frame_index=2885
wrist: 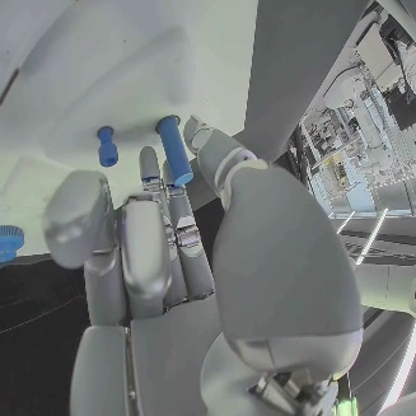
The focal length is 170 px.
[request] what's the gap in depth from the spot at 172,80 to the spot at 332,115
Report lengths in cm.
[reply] 275.0
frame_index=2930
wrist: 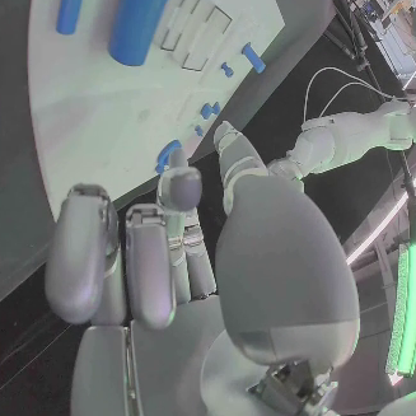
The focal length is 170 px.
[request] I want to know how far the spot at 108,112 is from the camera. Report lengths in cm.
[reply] 16.1
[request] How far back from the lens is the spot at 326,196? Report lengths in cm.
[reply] 96.0
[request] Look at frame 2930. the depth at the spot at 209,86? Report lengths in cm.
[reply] 26.6
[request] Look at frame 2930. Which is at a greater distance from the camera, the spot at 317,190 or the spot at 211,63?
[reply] spot at 317,190
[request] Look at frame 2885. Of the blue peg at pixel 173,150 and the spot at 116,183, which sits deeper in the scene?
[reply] spot at 116,183
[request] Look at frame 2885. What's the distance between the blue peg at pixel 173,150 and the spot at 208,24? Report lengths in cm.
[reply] 7.3
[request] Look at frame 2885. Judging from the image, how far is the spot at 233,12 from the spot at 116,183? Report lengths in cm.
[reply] 17.5
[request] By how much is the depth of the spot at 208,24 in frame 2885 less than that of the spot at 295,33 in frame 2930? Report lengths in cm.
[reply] 24.6
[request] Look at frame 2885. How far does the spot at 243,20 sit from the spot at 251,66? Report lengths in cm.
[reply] 4.7
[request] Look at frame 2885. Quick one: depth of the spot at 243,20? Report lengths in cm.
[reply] 8.4
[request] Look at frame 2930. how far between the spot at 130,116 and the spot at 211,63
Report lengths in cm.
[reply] 13.3
